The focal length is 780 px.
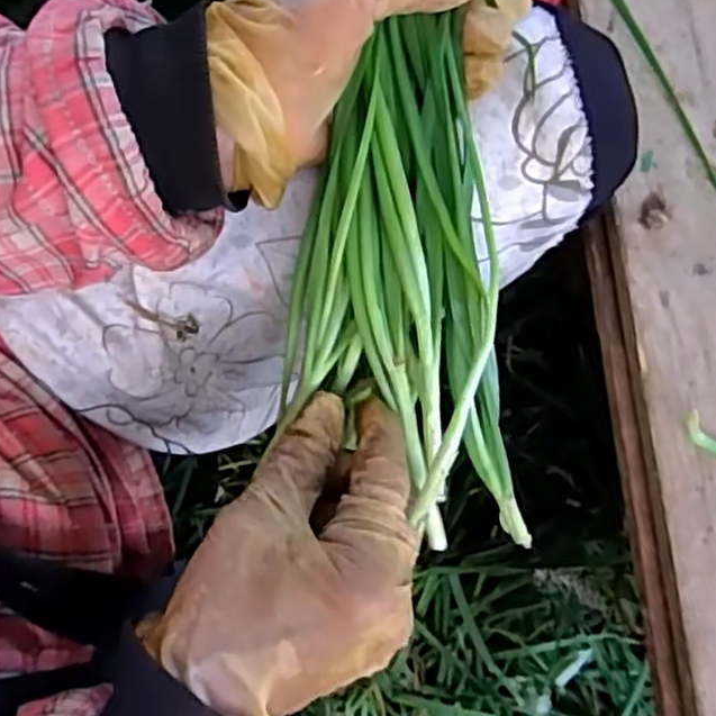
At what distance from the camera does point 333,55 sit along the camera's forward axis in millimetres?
250

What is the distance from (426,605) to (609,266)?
0.857 feet

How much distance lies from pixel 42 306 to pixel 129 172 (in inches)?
4.31

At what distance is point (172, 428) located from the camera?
378 millimetres

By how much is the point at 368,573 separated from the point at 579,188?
0.18 m

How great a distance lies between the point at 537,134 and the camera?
1.029ft

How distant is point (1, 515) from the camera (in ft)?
0.99

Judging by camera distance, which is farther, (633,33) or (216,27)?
(633,33)

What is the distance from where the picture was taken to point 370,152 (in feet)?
0.89

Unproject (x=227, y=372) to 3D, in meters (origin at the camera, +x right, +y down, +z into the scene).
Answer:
(-0.065, 0.005, 0.375)

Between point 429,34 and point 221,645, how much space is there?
0.722 feet

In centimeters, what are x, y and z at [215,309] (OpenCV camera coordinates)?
(-6.5, -2.3, 34.0)

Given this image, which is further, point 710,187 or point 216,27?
point 710,187

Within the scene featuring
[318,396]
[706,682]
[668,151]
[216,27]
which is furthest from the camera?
[668,151]

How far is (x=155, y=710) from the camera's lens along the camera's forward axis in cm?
24.0

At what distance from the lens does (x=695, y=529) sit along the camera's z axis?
36.0cm

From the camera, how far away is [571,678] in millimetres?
581

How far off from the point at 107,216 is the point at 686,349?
0.27 metres

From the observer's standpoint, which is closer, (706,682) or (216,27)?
(216,27)

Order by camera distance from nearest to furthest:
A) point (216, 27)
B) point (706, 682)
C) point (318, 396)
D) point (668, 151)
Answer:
point (216, 27) → point (318, 396) → point (706, 682) → point (668, 151)

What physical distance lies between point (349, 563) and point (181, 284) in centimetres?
14.6

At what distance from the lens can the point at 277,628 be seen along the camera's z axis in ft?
0.80

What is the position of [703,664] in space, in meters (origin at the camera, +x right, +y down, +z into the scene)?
(0.139, 0.124, 0.350)
